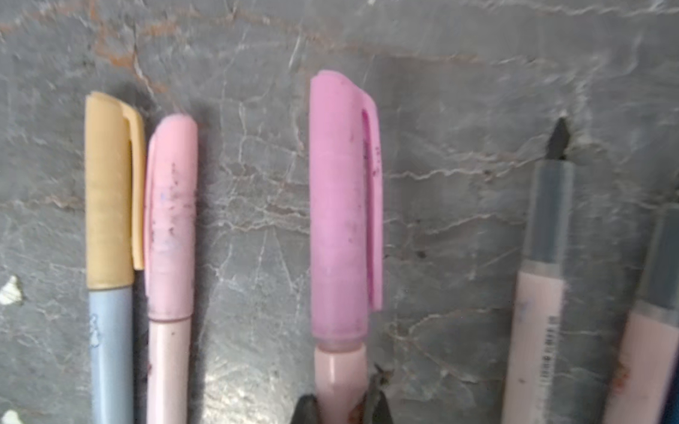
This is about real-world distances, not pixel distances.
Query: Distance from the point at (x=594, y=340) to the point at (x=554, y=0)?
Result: Somewhere around 9.7cm.
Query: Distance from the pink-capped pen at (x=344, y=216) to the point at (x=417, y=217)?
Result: Somewhere around 4.1cm.
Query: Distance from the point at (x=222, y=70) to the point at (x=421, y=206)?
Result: Somewhere around 7.8cm.
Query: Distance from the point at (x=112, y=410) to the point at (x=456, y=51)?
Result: Somewhere around 14.6cm.
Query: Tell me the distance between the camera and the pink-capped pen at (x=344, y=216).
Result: 9.2cm.
